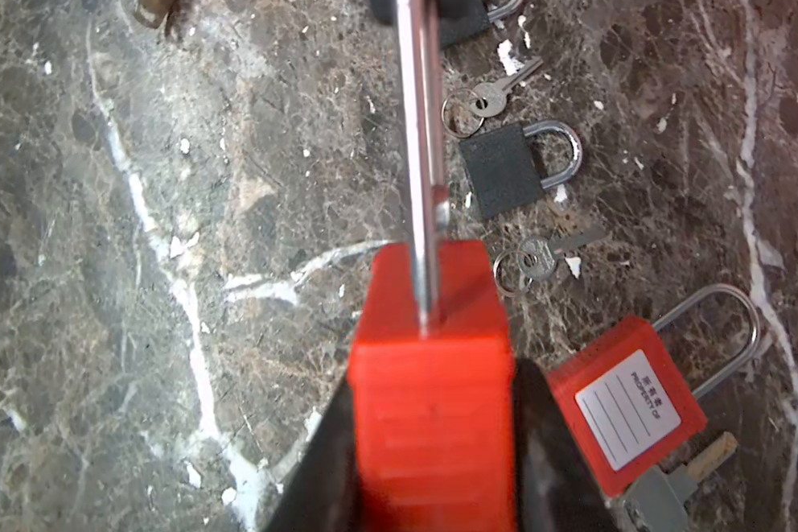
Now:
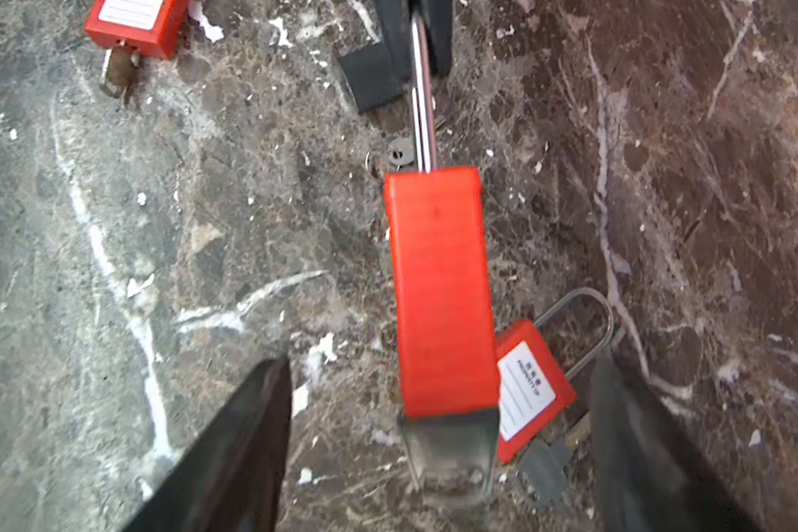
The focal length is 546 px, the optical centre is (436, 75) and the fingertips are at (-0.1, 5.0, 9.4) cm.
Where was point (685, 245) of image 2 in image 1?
out of view
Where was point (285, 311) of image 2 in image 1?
[345, 285]
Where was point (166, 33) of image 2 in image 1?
out of view
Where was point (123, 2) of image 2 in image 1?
out of view
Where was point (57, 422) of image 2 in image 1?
[98, 389]
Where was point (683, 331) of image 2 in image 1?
out of view
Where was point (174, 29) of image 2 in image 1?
out of view
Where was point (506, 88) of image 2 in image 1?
[622, 22]
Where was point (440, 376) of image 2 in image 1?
out of view
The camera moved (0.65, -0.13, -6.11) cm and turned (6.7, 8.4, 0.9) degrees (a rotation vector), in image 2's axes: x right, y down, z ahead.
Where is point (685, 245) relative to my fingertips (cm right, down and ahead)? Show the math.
Same point in image 1: out of view, so can't triangulate
Depth by eye ≈ 31.1 cm
Right of the camera ≈ 14.2 cm
Down from the camera ≈ 9.0 cm
From the fingertips = (right, down, depth) − fingertips = (14.2, 9.0, 31.1) − (-0.1, 5.0, 9.4) = (14.3, 4.0, 21.7) cm
Between the fingers? no
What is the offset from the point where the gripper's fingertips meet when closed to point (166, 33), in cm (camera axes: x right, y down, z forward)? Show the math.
Same point in image 1: out of view, so can't triangulate
Depth by eye ≈ 29.0 cm
Right of the camera = (x − centre x) × depth / focal length = (166 − 436) × 29.0 / 546 = -14.3 cm
Down from the camera = (y − centre y) × depth / focal length = (33 − 75) × 29.0 / 546 = -2.2 cm
From the fingertips = (right, down, depth) − fingertips = (-14.3, -2.2, 29.0) − (-0.1, 5.0, 9.4) = (-14.2, -7.2, 19.6) cm
Between the fingers? no
